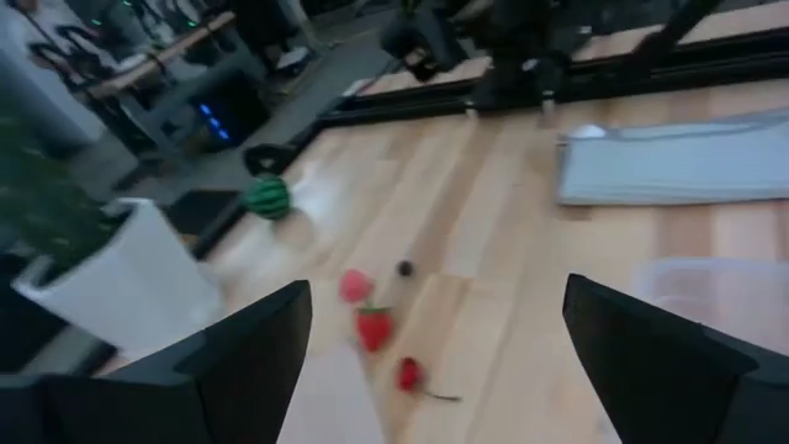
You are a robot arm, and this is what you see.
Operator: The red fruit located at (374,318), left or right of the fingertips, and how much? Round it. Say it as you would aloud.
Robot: Three centimetres left.
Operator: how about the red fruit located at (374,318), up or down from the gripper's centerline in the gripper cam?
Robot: Down.
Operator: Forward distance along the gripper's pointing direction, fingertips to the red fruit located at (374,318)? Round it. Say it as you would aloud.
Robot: Twenty centimetres.
